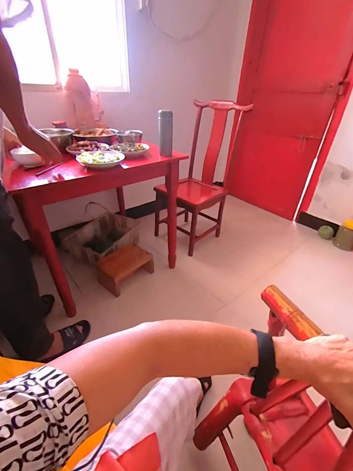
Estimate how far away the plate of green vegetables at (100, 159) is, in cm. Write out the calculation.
Endpoints: (76, 160), (124, 158)
True size ≈ 20.4 cm
Apparent size = sqrt((124 - 76)^2 + (160 - 158)^2) = 48 px
Focal length ≈ 230 px
Depth = focal length * true size / apparent size = 230 * 20.4 / 48 = 97.8 cm
